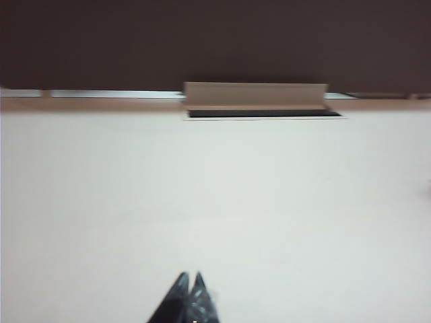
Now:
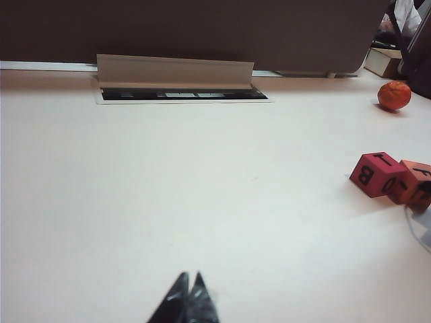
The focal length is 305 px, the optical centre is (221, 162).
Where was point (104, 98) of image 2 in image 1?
[188, 116]
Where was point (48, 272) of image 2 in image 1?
[141, 232]
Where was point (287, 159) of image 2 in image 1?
[364, 165]
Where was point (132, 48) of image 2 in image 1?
[214, 76]
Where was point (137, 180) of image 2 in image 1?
[215, 174]
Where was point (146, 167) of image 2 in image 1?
[223, 166]
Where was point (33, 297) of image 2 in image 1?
[129, 249]
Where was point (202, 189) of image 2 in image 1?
[274, 184]
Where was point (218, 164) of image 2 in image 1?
[290, 166]
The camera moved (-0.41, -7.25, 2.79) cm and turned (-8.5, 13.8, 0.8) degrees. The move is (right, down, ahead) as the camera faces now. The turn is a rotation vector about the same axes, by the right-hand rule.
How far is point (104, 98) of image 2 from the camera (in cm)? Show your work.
Match in image 1: (188, 116)
Lens distortion: small
Corrected for the turn = (188, 116) rotated by (8.5, -13.8, -0.8) degrees = (106, 65)
Shift in y = 65 - 98 = -33 px
Pixels from centre = 65 - 162 = -97 px
Depth = (focal length * move down - pixels from centre * move ahead) / shift = (305 * (-7.25) - (-97) * 2.79) / (-33) = (-2211.25 - (-270.63)) / (-33) = -1940.62 / (-33) = 58.8 cm
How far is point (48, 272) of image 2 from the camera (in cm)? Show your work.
Match in image 1: (141, 232)
Lens distortion: small
Corrected for the turn = (141, 232) rotated by (8.5, -13.8, -0.8) degrees = (59, 192)
Shift in y = 192 - 272 = -80 px
Pixels from centre = 192 - 162 = 30 px
Depth = (focal length * move down - pixels from centre * move ahead) / shift = (305 * (-7.25) - 30 * 2.79) / (-80) = (-2211.25 - 83.7) / (-80) = -2294.95 / (-80) = 28.7 cm
